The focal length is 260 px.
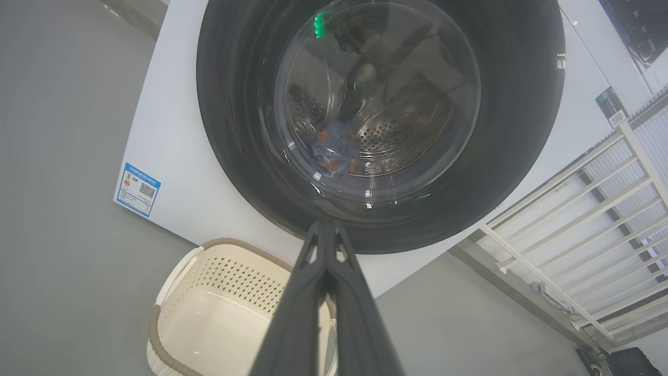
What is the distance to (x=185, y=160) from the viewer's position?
432 mm

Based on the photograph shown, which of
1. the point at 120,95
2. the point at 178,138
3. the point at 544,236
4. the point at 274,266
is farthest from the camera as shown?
the point at 544,236

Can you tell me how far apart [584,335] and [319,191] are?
8.730 feet

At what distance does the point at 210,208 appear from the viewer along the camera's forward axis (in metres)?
0.487

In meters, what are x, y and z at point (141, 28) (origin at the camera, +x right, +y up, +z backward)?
(-0.786, 0.698, -0.967)

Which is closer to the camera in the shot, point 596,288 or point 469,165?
point 469,165

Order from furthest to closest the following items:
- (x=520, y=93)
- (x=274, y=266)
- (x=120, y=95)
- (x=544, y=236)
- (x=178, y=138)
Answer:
(x=544, y=236) > (x=120, y=95) > (x=274, y=266) > (x=178, y=138) > (x=520, y=93)

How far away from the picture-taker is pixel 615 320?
6.041 feet

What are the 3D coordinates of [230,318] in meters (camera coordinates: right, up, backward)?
(-0.218, -0.244, -0.520)

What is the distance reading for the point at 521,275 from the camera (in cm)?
174.1

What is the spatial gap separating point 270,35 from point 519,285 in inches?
80.40

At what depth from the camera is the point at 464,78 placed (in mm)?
343

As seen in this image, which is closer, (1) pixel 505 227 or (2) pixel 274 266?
(2) pixel 274 266

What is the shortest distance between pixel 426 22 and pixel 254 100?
249mm

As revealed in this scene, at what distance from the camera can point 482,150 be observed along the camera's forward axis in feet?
1.222

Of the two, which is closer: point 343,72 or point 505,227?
point 343,72

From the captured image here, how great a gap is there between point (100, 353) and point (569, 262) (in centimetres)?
230.4

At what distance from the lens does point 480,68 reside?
1.066 feet

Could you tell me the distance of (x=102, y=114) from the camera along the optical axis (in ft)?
2.083

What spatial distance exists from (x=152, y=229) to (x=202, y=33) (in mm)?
419

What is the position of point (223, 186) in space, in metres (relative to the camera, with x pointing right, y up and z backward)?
(-0.204, 0.027, -0.455)

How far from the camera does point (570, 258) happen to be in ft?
5.308

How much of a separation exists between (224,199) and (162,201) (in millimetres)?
132
